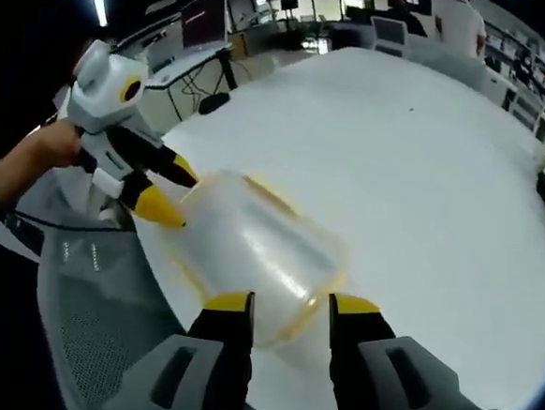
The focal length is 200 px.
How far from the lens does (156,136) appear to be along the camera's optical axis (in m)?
0.199

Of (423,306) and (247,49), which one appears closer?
(423,306)

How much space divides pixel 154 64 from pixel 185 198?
5.348 meters

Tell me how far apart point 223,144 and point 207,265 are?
9.52 inches

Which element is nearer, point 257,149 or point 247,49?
point 257,149

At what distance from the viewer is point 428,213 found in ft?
0.672

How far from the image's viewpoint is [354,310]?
8.5 centimetres

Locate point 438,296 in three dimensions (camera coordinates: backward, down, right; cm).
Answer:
(-14.6, 10.5, 18.5)

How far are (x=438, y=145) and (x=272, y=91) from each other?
0.434 m

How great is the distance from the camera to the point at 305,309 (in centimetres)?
17.8

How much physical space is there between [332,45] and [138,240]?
452.6 cm

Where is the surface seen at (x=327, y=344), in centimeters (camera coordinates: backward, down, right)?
(-15.7, 14.0, 5.2)

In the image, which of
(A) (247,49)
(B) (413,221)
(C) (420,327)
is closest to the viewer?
(C) (420,327)

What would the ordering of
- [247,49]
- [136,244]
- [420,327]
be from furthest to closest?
[247,49] > [136,244] > [420,327]

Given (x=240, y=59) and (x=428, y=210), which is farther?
(x=240, y=59)

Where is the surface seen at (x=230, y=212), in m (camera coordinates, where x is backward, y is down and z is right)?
(-0.260, 0.010, -0.055)

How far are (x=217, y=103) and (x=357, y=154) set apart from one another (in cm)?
40.7

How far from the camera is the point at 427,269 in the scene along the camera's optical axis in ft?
0.553

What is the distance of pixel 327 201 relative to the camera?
251 millimetres

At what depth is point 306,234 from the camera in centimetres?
22.8

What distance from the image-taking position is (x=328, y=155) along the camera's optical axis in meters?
0.298

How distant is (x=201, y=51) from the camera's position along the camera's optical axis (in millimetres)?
521
